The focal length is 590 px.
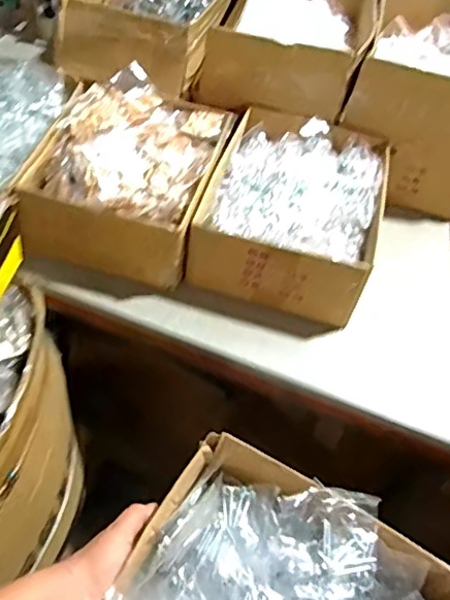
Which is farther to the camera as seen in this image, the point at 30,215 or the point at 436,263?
the point at 436,263

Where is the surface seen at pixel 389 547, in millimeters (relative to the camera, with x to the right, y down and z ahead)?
(135, 208, 531)

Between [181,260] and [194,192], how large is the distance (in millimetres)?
103

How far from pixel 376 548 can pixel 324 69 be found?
26.58 inches

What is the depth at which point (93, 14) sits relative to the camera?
0.935m

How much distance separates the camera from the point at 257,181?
2.974 feet

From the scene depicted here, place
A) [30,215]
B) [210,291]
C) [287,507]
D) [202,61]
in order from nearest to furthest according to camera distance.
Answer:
[287,507], [30,215], [210,291], [202,61]

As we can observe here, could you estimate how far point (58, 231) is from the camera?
806mm

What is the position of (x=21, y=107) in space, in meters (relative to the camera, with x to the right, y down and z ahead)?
(-0.322, -0.305, 0.877)

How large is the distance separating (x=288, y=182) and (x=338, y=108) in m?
0.164

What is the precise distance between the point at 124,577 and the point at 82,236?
465 mm

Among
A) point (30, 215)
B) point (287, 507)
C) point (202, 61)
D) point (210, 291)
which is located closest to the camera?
point (287, 507)

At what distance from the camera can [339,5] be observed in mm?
1123

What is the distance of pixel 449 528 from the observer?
147.1 cm

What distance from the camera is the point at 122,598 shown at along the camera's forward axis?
478 millimetres

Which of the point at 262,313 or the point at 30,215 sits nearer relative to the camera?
the point at 30,215

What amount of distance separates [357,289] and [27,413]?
0.450 metres

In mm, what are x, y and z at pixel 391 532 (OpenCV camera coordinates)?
(137, 195, 532)

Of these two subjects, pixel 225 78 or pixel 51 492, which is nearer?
pixel 51 492

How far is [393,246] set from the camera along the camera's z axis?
0.984m

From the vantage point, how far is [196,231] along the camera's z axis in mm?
795

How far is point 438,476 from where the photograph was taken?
882 mm

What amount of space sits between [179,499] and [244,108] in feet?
2.168
